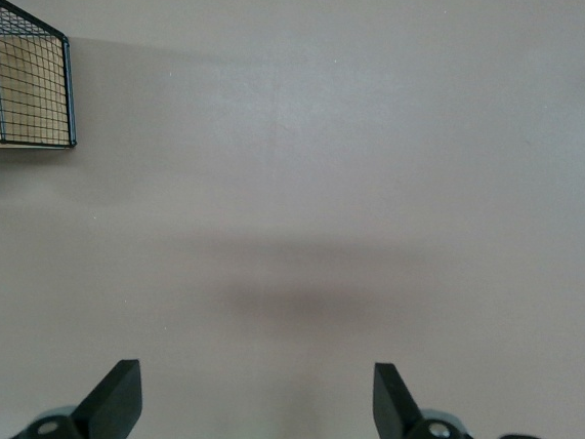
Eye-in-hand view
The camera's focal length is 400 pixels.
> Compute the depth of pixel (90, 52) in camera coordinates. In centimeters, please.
57.0 centimeters
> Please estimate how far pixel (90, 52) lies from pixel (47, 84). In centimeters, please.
7.6 centimeters
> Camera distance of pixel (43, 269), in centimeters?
61.7 centimeters
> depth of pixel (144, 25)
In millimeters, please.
563 millimeters
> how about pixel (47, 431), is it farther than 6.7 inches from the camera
no
